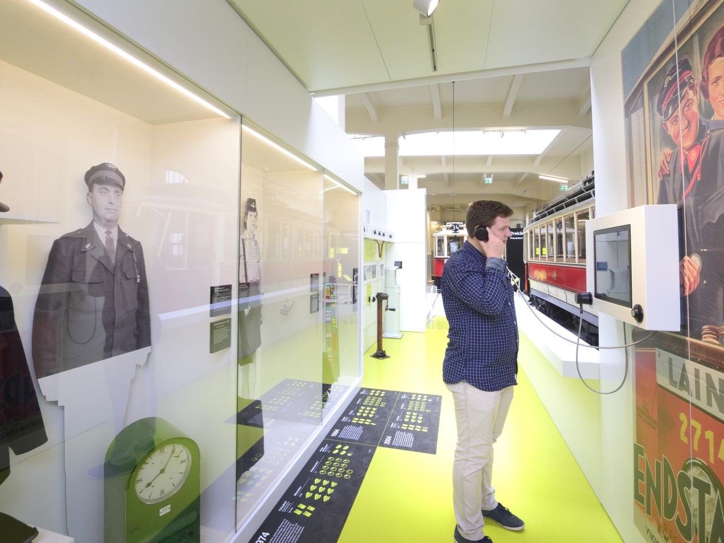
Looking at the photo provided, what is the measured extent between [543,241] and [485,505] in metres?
5.71

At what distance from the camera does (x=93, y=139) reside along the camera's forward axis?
1493mm

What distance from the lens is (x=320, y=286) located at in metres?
3.61

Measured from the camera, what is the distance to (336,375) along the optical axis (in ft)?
13.3

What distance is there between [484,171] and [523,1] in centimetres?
949

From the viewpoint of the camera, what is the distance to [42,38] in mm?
1243

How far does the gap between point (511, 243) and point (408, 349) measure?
2.64 metres

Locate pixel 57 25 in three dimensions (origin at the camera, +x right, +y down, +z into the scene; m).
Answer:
(-1.10, -0.89, 1.25)

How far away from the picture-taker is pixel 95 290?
153 cm

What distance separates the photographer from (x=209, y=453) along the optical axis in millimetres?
1985

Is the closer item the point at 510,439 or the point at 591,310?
the point at 591,310

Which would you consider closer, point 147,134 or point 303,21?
point 147,134

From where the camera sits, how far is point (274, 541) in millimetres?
2160

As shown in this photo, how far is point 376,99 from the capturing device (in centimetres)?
771

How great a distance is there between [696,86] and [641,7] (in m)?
0.80

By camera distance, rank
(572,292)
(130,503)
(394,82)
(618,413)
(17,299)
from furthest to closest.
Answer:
(572,292) → (394,82) → (618,413) → (130,503) → (17,299)

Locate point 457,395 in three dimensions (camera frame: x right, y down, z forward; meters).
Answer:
(0.54, 0.71, 2.06)

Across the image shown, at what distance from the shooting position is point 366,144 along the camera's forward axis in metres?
10.0

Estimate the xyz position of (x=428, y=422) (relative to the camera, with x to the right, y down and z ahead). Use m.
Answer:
(0.68, 1.58, 3.78)

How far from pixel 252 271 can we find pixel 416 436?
230 centimetres

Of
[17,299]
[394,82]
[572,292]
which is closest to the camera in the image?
[17,299]

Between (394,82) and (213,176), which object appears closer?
(213,176)

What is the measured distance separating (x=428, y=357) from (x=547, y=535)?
12.7 ft
